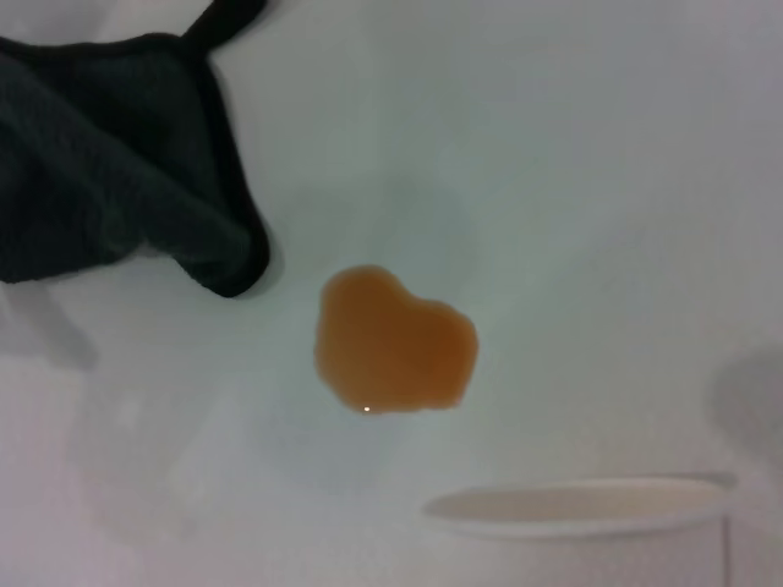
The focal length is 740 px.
gripper opening for the stain located at (x=395, y=351) = 51mm
3D distance between the white cup located at (x=640, y=531) and the stain located at (x=395, y=351) = 87mm
